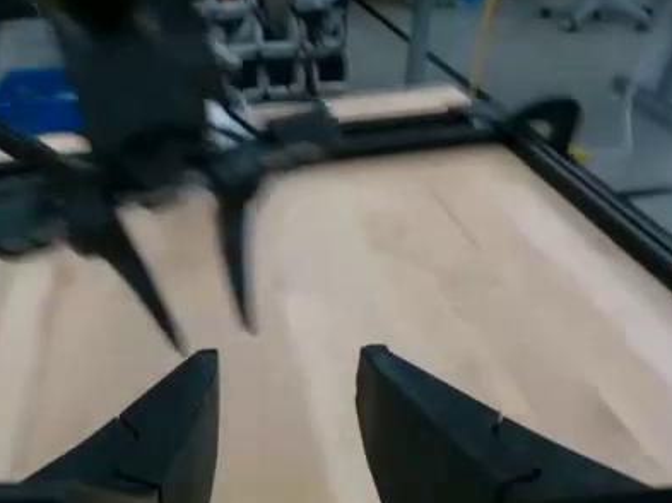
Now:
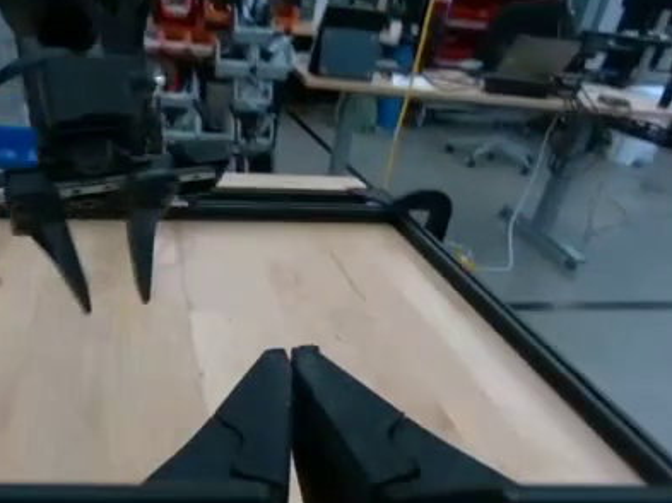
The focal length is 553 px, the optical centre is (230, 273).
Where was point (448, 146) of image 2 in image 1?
[544, 10]
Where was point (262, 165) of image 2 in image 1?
[333, 68]
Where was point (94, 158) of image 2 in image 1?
[158, 165]
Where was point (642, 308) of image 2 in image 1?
out of view
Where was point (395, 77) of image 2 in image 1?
out of view
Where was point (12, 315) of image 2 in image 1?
[90, 314]
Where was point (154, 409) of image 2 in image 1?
[255, 422]
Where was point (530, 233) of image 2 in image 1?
[651, 104]
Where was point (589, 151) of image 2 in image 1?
out of view
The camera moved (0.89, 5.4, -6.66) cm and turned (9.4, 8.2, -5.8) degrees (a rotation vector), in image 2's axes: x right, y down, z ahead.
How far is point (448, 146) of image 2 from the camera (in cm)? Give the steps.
Same point in image 1: (544, 10)
Lens distortion: small
Without the rotation = (544, 10) rotated by (-9.4, -8.2, 5.8) degrees = (450, 152)
Shift in y = 152 - 146 = 6 px, too small to triangulate
Depth by eye: about 465.4 cm
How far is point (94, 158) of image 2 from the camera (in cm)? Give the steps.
Same point in image 1: (158, 165)
Lens distortion: small
Without the rotation = (158, 165) rotated by (-9.4, -8.2, 5.8) degrees = (85, 245)
Shift in y = 245 - 158 = 87 px
Pixels from centre = 245 - 273 = -28 px
Depth = (focal length * move down - pixels from centre * move ahead) / shift = (553 * 5.4 - (-28) * (-6.66)) / 87 = (2986.2 - 186.48) / 87 = 2799.72 / 87 = 32.2 cm
